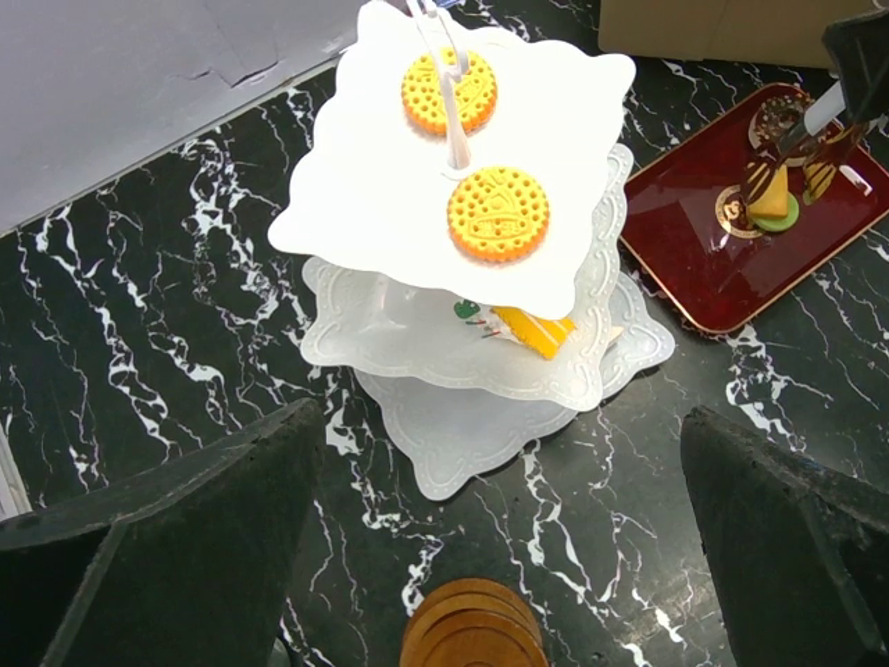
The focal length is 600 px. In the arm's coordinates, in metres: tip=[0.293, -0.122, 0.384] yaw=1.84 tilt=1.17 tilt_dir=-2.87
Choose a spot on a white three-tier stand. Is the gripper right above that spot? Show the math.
White three-tier stand: pixel (363, 193)
Going straight down, the gripper lands at: (510, 487)
Error right in the image ~ -0.069 m
Error up in the image ~ 0.123 m
Image right, in the arm's axes = (cos(yaw), sin(yaw)) = (cos(1.84), sin(1.84)) = (-0.266, 0.964)
Image up, in the arm's axes = (-sin(yaw), cos(yaw)) = (-0.964, -0.266)
Move = error right * image right + error up * image up = -0.069 * (-0.266, 0.964) + 0.123 * (-0.964, -0.266) = (-0.100, -0.099) m
Target = tip + move = (0.293, -0.122) + (-0.100, -0.099) = (0.193, -0.221) m
Distance to move = sqrt((-0.100)**2 + (-0.099)**2) = 0.141 m
Lined up (within 0.02 m)? 0.141 >= 0.02, so no
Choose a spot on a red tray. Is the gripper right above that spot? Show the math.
Red tray: pixel (682, 264)
Going straight down, the gripper lands at: (510, 487)
Error right in the image ~ 0.158 m
Error up in the image ~ 0.195 m
Image right, in the arm's axes = (cos(yaw), sin(yaw)) = (cos(1.84), sin(1.84)) = (-0.266, 0.964)
Image up, in the arm's axes = (-sin(yaw), cos(yaw)) = (-0.964, -0.266)
Move = error right * image right + error up * image up = 0.158 * (-0.266, 0.964) + 0.195 * (-0.964, -0.266) = (-0.230, 0.100) m
Target = tip + move = (0.293, -0.122) + (-0.230, 0.100) = (0.063, -0.022) m
Distance to move = sqrt((-0.230)**2 + 0.100**2) = 0.251 m
Lined up (within 0.02 m)? 0.251 >= 0.02, so no
